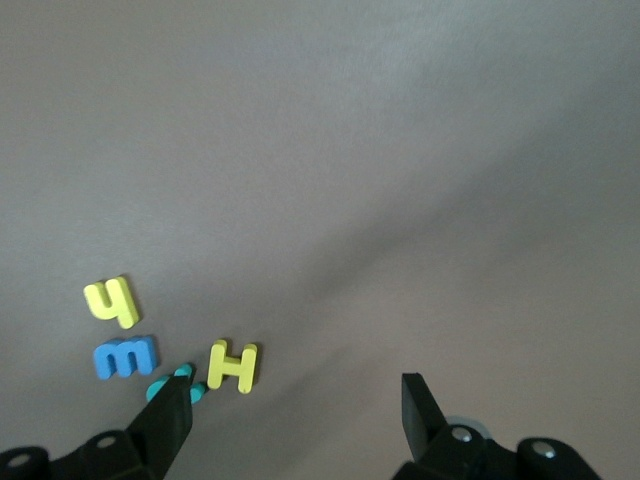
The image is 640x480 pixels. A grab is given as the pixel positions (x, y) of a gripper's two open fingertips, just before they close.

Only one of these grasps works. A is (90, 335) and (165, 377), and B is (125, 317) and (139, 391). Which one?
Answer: A

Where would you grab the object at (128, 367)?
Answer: [[90, 342], [166, 370]]

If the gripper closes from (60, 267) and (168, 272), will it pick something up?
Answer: No

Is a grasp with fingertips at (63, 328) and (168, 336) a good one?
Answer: No

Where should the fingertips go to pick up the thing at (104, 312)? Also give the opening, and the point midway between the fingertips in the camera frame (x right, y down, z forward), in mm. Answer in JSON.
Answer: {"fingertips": [[80, 312], [147, 294]], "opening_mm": 46, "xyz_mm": [-135, 40, 250]}

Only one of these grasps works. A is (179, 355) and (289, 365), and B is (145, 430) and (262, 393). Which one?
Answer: A

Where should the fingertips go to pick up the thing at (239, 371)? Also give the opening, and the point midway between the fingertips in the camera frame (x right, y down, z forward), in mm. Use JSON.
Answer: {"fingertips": [[194, 359], [271, 368]], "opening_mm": 52, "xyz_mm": [-59, 82, 258]}

